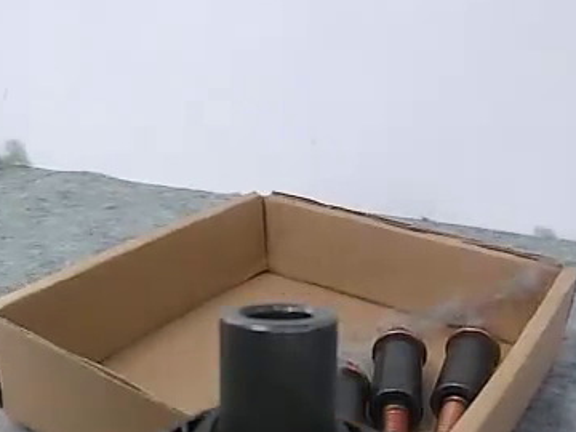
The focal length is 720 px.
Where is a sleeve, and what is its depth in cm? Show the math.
Pixel: (276, 394)
Edges: (218, 425), (336, 425)
Size in the image = 336 - 218 = 118 px
Physical size: about 1.9 cm
Depth = focal length * physical size / size in the image = 720 * 1.9 / 118 = 11.6 cm
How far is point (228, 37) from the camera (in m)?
0.42
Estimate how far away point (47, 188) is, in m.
0.47
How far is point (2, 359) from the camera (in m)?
0.23
